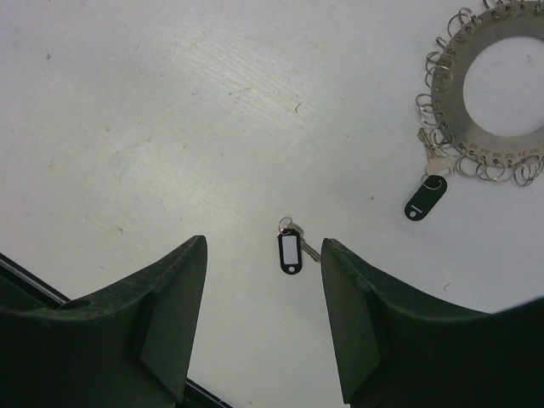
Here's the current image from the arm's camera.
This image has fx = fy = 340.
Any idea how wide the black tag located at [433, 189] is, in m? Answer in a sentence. Width-wise, the black tag located at [433, 189] comes in at 0.020m.
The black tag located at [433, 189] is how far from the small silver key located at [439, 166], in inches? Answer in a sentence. Measured in 3D, the distance from the small silver key located at [439, 166] to the black tag located at [433, 189] is 0.9in.
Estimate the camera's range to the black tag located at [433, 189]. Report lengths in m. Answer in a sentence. Along the camera's viewing axis, the black tag located at [433, 189] is 0.306m out.
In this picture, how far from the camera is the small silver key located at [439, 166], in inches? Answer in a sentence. The small silver key located at [439, 166] lies at roughly 12.2in from the camera.
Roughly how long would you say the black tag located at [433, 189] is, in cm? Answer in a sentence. In the real world, the longest dimension of the black tag located at [433, 189] is about 4.8cm.
